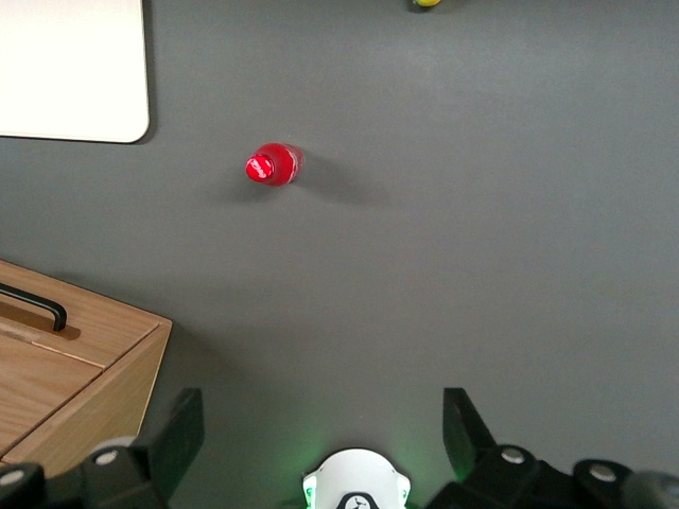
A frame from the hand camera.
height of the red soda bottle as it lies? The red soda bottle stands 156 mm high.
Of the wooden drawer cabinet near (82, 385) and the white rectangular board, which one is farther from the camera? From the camera's viewpoint, the farther of the white rectangular board and the wooden drawer cabinet near (82, 385) is the white rectangular board.
